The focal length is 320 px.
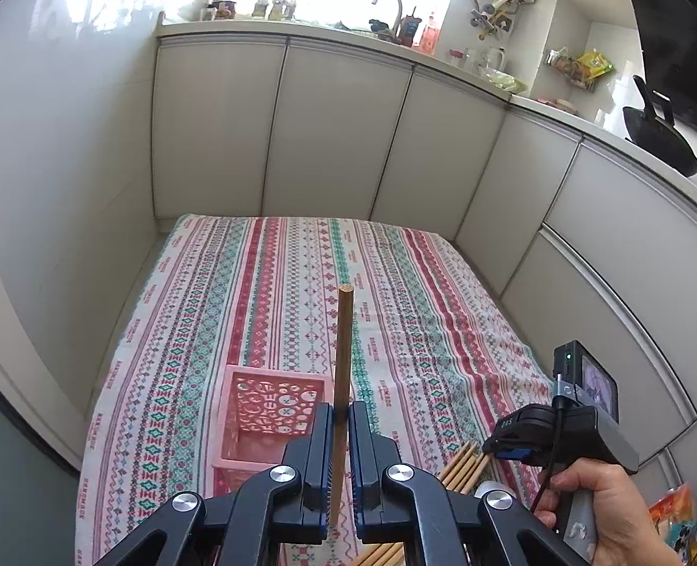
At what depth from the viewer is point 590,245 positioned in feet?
2.280

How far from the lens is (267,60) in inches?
30.57

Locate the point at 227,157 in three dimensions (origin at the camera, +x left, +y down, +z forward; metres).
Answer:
(0.392, -0.427, 0.947)

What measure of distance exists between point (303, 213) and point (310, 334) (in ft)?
2.669

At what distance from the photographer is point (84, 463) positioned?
0.608 ft

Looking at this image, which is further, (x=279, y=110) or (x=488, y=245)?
(x=488, y=245)

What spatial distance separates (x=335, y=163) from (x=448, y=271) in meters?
0.628

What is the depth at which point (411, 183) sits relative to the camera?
1.144 m

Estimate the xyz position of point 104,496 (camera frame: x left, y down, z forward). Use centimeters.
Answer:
(21.9, 17.8, 17.0)

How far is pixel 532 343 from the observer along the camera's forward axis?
2.945 feet

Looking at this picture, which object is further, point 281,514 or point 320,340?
point 320,340

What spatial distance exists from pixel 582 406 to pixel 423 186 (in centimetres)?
109.3

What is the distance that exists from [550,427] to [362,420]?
18.0 centimetres

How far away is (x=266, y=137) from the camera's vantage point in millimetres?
936

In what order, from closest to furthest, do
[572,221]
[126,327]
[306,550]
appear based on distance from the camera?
[306,550]
[126,327]
[572,221]

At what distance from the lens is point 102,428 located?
0.220 metres

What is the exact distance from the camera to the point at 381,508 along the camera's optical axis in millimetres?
62

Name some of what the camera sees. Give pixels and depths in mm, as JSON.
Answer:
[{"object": "pink perforated basket", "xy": [268, 422], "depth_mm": 257}, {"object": "wooden chopstick", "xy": [343, 349], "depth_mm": 115}]
